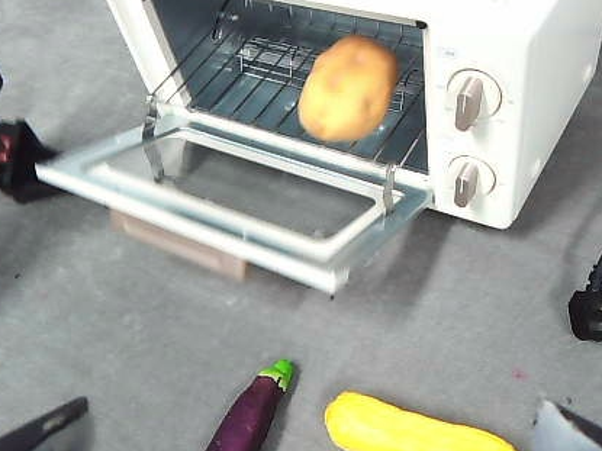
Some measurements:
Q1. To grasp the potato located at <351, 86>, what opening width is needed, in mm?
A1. 64 mm

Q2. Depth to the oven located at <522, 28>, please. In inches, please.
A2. 14.9 in

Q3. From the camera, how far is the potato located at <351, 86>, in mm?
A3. 475 mm

